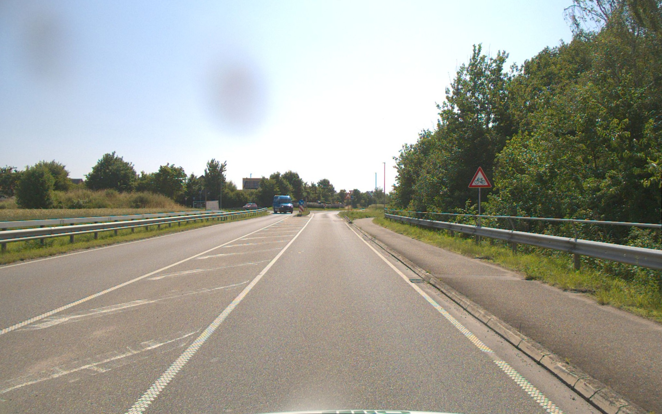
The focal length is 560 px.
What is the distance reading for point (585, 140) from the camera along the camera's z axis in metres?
16.7

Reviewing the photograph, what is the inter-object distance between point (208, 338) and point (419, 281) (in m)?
6.17

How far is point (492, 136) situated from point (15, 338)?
25493mm

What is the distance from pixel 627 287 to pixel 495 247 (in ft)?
21.3

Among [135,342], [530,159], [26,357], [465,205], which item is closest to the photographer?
[26,357]

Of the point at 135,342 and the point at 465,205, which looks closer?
the point at 135,342

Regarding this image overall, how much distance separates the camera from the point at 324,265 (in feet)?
47.5

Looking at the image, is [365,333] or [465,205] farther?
[465,205]

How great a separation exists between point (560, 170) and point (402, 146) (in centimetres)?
3287

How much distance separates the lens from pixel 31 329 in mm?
6701

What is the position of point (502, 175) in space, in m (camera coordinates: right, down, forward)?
(6.69, -1.07, 22.48)

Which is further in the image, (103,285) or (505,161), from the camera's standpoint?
(505,161)

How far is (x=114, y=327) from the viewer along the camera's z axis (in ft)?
22.7

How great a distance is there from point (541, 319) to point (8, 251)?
526 inches

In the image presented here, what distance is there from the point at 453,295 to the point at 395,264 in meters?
5.52

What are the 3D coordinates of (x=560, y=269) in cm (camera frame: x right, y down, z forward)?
(467, 130, 1157)

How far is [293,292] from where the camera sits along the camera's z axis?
9814mm

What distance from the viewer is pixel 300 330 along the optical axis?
6.94 m

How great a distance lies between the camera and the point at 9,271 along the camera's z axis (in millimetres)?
12141

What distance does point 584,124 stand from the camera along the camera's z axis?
55.3 feet

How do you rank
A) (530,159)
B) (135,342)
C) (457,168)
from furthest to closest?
(457,168) → (530,159) → (135,342)

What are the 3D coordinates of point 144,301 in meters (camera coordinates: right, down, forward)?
(-3.02, 1.47, 8.75)

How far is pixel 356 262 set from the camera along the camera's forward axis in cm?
1536
